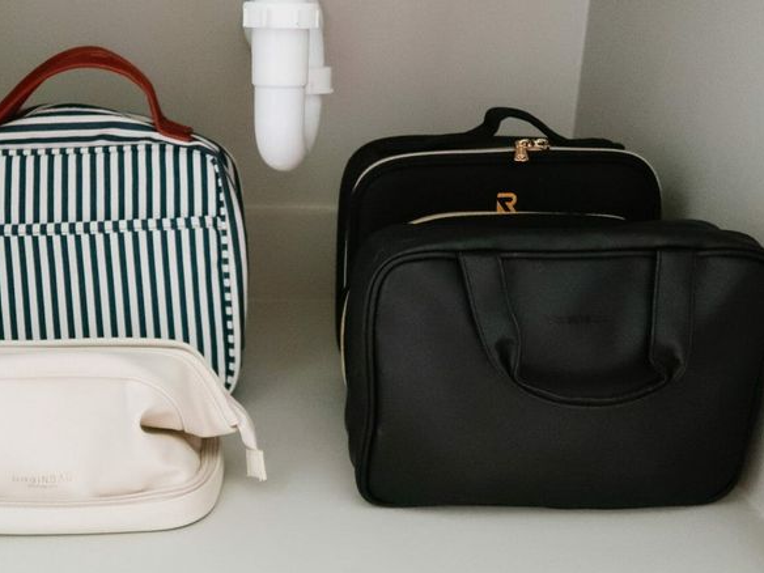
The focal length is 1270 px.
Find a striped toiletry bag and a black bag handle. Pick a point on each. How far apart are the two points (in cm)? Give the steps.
Striped toiletry bag: pixel (75, 226), depth ~ 91.3 cm
Black bag handle: pixel (659, 331), depth ~ 80.0 cm
Gap across the image ~ 39.6 cm
Depth gap = 91.3 - 80.0 = 11.3 cm
Total distance = sqrt(gap across the image**2 + depth gap**2) = sqrt(39.6**2 + 11.3**2) = 41.2 cm
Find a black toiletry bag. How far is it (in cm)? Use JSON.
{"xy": [487, 181], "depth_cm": 93.7}
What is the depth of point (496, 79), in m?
1.132
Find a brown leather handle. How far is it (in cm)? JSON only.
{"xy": [71, 64], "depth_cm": 93.3}
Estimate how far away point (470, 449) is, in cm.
81.7
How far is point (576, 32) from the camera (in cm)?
112.5
